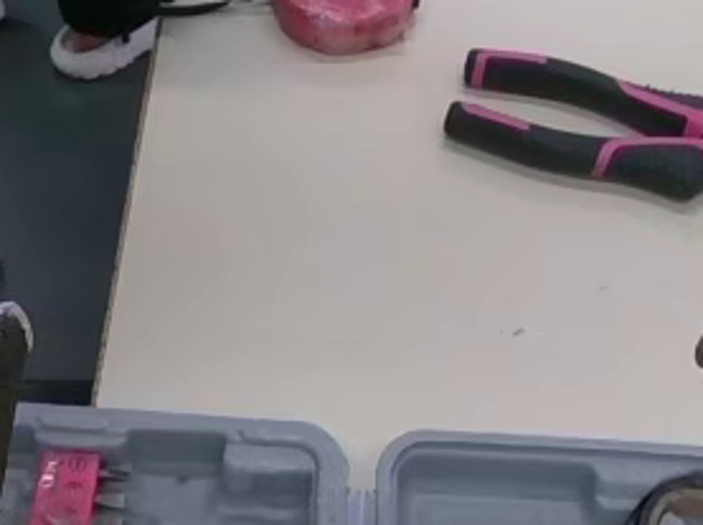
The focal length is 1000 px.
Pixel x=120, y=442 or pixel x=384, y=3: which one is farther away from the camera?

pixel x=384, y=3

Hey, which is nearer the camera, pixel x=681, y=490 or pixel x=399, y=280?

pixel x=681, y=490

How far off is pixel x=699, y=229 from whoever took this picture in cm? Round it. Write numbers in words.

thirty-six centimetres

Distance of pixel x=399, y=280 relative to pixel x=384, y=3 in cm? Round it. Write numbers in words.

thirteen centimetres

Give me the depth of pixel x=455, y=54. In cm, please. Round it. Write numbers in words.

forty-one centimetres

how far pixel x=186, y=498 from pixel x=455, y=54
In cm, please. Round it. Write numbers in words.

twenty-two centimetres

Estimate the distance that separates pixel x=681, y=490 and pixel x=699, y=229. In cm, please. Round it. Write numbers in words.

eleven centimetres

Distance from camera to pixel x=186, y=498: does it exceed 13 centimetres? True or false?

true

